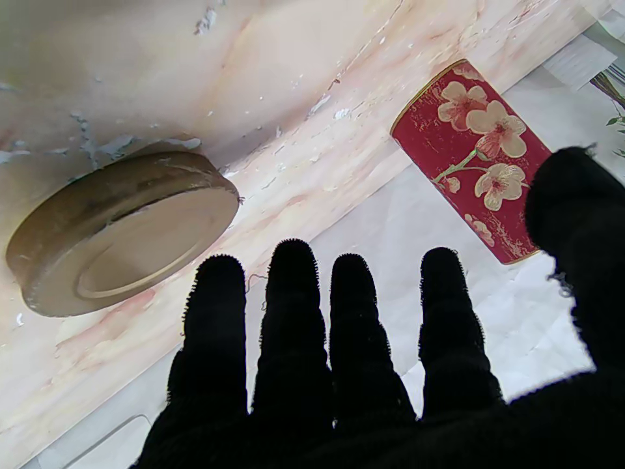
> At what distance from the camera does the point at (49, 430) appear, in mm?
392 mm
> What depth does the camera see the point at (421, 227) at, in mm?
578 mm
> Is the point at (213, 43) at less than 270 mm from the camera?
yes
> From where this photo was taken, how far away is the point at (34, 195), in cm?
12.3 cm
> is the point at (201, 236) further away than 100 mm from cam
yes
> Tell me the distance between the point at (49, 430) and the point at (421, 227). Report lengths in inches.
21.0 in
